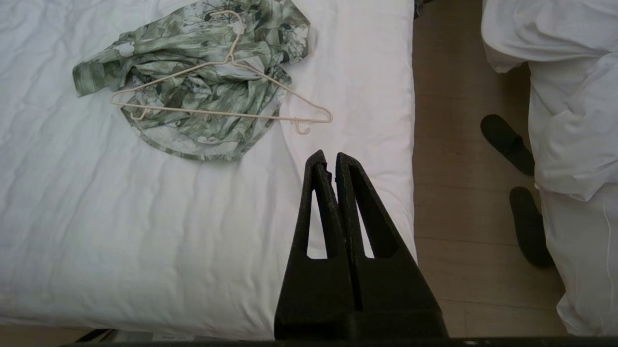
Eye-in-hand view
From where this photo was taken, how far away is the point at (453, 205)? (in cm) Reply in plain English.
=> The point at (453, 205) appears at a camera distance of 113.6 cm.
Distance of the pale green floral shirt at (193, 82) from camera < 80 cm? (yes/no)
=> Yes.
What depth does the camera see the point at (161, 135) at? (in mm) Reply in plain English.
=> From where the picture was taken, the point at (161, 135) is about 569 mm away.
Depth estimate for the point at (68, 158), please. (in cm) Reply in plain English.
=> Measured from the camera, the point at (68, 158) is 55.5 cm away.
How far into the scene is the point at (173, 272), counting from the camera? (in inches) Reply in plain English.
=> The range from the camera to the point at (173, 272) is 19.1 in.
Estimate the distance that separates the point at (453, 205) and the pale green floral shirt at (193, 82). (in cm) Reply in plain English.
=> The distance from the point at (453, 205) to the pale green floral shirt at (193, 82) is 97.6 cm.
